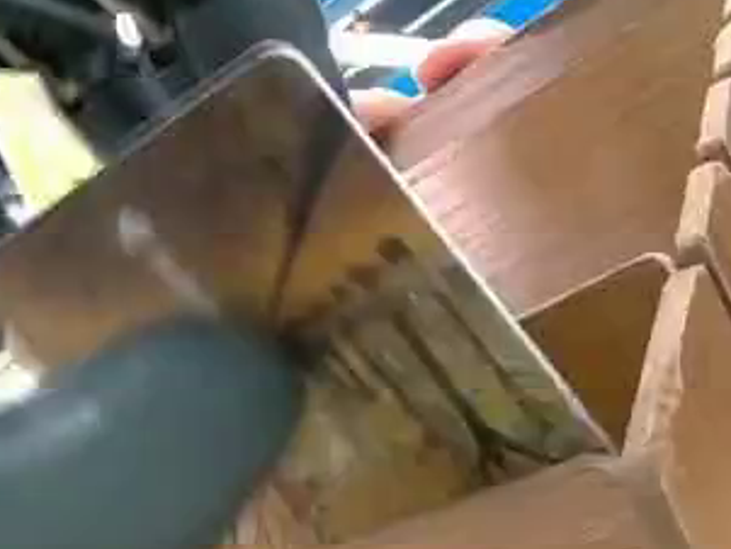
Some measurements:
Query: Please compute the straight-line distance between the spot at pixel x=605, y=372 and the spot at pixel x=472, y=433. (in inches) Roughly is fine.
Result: 1in.
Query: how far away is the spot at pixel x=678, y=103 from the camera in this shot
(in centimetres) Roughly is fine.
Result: 21cm.
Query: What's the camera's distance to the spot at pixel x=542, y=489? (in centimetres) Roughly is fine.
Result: 9cm.
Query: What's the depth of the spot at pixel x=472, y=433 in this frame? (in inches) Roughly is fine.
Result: 4in.
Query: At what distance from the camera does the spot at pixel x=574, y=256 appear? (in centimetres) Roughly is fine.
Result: 22cm.
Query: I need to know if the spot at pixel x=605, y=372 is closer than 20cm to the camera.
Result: Yes.
